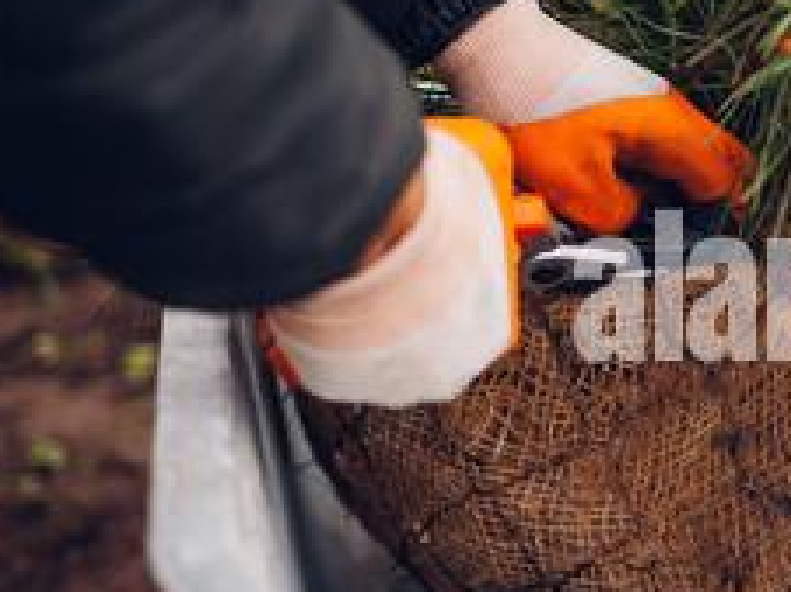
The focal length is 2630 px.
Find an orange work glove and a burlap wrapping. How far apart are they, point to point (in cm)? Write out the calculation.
Orange work glove: at (586, 117), depth: about 129.6 cm
Burlap wrapping: at (736, 495), depth: about 128.6 cm
Gap across the image: about 20.0 cm
Depth gap = 129.6 - 128.6 = 1.0 cm
Total distance = sqrt(gap across the image^2 + depth gap^2) = sqrt(20.0^2 + 1.0^2) = 20.0 cm
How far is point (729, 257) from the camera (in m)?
1.298
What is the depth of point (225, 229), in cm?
109.3
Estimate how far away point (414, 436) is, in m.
1.277
